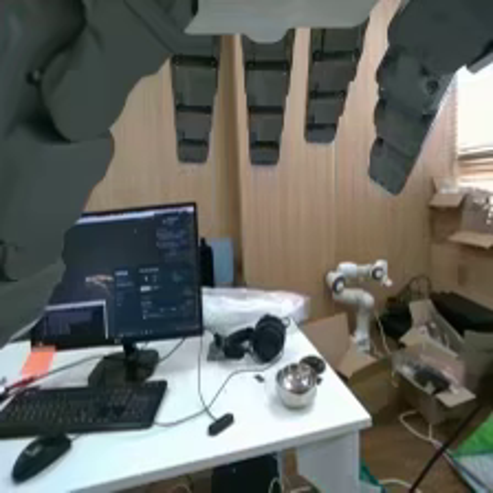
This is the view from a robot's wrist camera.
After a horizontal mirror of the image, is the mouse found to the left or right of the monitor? right
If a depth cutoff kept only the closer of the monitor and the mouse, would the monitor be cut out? yes
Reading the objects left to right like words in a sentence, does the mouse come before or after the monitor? before
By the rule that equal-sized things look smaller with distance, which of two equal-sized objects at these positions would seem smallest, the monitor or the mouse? the monitor
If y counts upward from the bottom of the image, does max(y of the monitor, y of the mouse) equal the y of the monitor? yes
